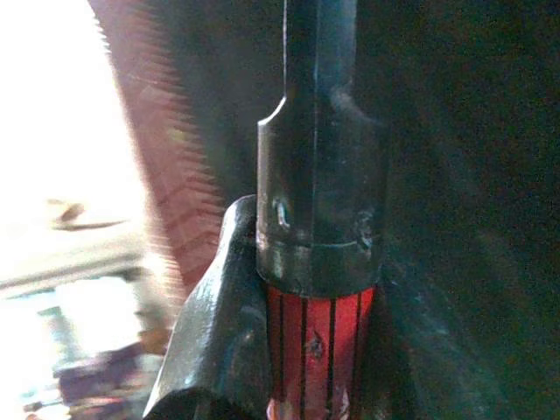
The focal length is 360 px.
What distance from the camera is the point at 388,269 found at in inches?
2.57

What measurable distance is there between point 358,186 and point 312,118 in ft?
0.04

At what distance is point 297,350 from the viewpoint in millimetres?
65

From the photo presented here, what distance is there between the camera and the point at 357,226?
5.9cm

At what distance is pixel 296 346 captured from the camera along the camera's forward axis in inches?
2.57

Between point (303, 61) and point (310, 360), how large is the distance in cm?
5.2

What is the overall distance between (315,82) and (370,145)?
0.01 meters

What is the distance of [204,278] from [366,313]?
0.098 feet

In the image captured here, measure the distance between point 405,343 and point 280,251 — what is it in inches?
0.96

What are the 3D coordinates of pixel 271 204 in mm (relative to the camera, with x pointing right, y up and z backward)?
(-2, 1, -61)

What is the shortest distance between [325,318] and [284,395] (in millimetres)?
20

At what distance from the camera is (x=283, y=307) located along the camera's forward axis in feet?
0.21

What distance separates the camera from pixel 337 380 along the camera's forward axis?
66 mm

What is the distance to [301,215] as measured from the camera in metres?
0.06

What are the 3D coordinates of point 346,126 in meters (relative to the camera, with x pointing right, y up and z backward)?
(0.010, 0.013, -0.056)

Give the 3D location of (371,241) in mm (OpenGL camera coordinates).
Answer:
(15, -5, -61)

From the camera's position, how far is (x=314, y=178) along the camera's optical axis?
0.06 metres

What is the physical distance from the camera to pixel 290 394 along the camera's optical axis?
69 mm
